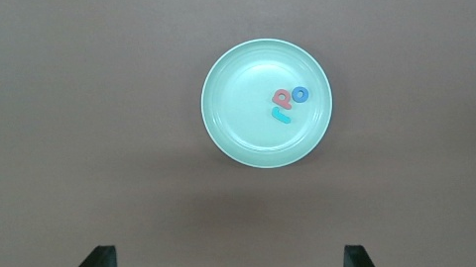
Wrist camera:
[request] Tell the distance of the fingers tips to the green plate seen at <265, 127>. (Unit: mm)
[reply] approx. 443mm
